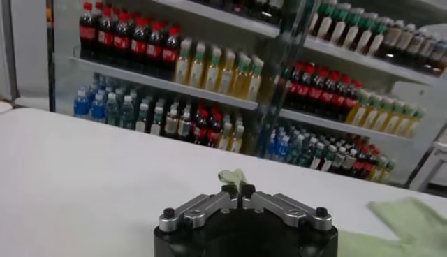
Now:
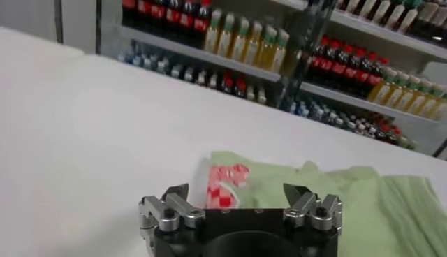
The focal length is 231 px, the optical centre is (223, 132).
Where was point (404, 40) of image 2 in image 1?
[373, 63]
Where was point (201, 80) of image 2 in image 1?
[173, 113]
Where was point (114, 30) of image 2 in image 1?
[72, 63]
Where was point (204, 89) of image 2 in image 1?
[173, 141]
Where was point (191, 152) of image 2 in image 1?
out of view
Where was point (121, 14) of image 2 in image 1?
[80, 46]
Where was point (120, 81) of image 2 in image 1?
[58, 144]
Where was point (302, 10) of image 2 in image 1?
[274, 37]
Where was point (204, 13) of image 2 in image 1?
[172, 43]
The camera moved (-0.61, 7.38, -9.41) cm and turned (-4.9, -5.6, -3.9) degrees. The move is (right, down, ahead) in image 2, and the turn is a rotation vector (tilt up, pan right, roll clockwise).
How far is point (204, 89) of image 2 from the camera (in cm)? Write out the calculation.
In image 1: (173, 141)
Lens distortion: small
With the camera's turn undone = (173, 141) rotated by (4.9, 5.6, 3.9) degrees = (196, 119)
Disparity in y = 119 - 89 = 30 px
Pixels from centre = 119 - 132 = -13 px
Depth = (focal length × move down - pixels from centre × move ahead) / disparity = (231 × 7.38 - (-13) × (-9.41)) / 30 = (1704.78 - 122.33) / 30 = 1582.45 / 30 = 52.7 cm
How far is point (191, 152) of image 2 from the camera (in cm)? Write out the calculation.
In image 1: out of view, so can't triangulate
Depth ≈ 34.1 cm
